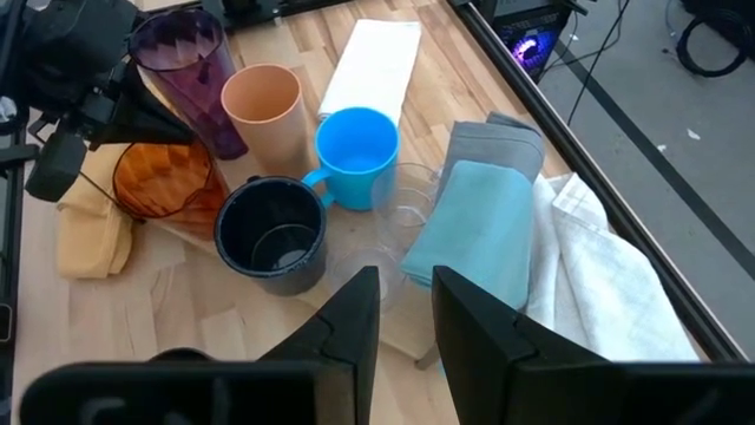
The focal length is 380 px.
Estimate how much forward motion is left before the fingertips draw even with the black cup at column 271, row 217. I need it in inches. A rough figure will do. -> 12 inches
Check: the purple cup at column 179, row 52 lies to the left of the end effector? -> yes
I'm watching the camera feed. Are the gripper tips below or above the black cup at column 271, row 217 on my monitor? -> below
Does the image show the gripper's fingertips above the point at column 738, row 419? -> yes
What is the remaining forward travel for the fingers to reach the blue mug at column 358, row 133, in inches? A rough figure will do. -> 14 inches
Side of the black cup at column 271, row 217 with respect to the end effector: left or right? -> left
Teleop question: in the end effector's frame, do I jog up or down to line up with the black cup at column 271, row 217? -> down
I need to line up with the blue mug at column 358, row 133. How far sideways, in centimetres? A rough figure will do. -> left by 3 centimetres
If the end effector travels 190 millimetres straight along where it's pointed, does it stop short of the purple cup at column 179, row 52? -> yes
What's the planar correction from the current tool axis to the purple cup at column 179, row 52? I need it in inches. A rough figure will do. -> left by 8 inches, up by 3 inches
